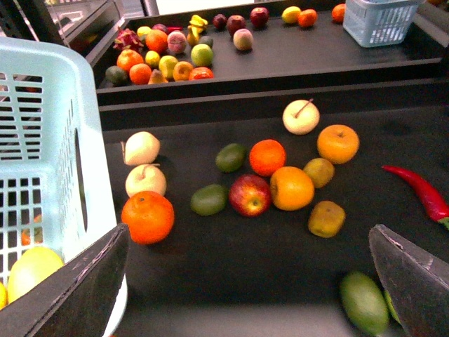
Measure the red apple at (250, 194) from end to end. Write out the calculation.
Actual span ~ 8.4 cm
Edge pixels: (250, 174), (250, 216)
Apparent span = 216 - 174 = 42 px
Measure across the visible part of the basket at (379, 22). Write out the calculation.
Actual span ~ 24.1 cm
Edge pixels: (343, 23), (410, 23)
Apparent span = 410 - 343 = 67 px
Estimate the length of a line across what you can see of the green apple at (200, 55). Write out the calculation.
Actual span ~ 8.3 cm
Edge pixels: (191, 55), (212, 55)
Apparent span = 212 - 191 = 21 px
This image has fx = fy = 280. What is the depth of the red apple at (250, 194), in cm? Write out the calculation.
Distance from the camera = focal length * actual span / apparent span = 280 * 8.4 / 42 = 56.0 cm
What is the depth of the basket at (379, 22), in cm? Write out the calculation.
Distance from the camera = focal length * actual span / apparent span = 280 * 24.1 / 67 = 100.7 cm
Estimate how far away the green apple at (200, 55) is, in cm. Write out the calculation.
Distance from the camera = focal length * actual span / apparent span = 280 * 8.3 / 21 = 110.7 cm
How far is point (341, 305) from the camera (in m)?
0.430
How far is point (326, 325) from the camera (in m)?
0.413
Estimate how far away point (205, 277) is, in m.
0.497
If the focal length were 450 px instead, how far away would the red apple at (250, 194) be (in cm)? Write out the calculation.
Distance from the camera = focal length * actual span / apparent span = 450 * 8.4 / 42 = 90.0 cm
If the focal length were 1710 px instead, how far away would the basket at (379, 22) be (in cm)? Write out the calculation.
Distance from the camera = focal length * actual span / apparent span = 1710 * 24.1 / 67 = 615.1 cm
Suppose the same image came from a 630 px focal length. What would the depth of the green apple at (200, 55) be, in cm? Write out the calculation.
Distance from the camera = focal length * actual span / apparent span = 630 * 8.3 / 21 = 249.0 cm
